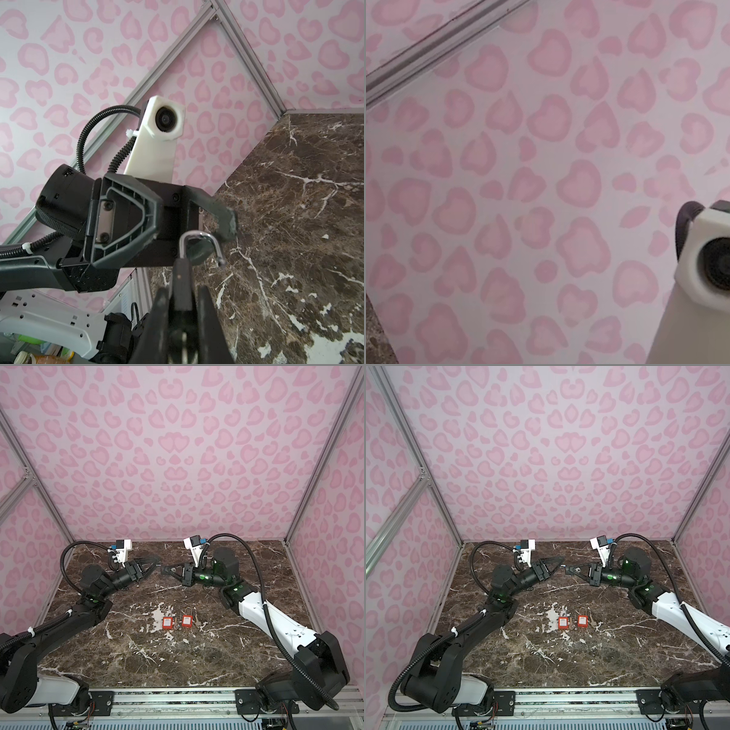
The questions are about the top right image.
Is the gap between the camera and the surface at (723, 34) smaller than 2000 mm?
yep
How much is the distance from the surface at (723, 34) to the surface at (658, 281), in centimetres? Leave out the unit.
37.3
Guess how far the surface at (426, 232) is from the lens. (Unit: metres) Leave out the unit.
0.798
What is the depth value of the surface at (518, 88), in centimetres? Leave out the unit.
79.8
